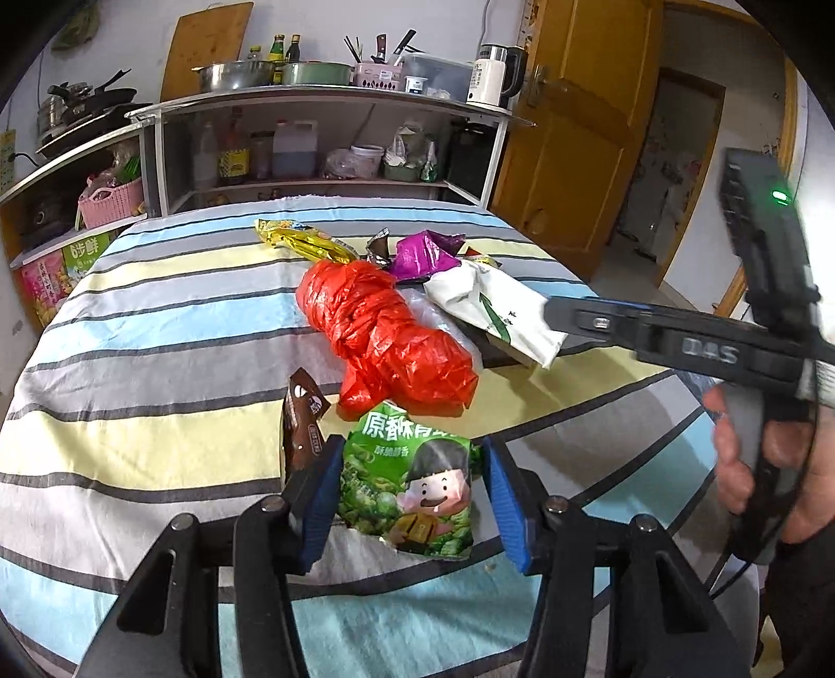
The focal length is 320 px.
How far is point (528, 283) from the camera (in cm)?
30.4
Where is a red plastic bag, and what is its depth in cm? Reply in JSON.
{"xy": [410, 363], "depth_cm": 14.8}
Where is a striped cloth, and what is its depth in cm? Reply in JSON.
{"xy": [143, 415], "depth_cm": 12.7}
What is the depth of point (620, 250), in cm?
257.3
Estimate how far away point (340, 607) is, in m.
0.087
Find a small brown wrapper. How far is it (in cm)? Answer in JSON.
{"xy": [306, 406], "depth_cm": 13.4}
